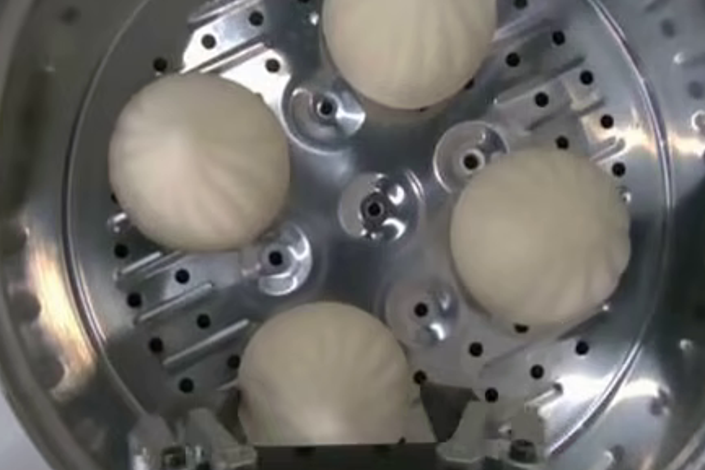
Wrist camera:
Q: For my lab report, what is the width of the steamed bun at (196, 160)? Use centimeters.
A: Around 7 cm
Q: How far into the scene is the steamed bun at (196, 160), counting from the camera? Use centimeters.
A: Around 21 cm
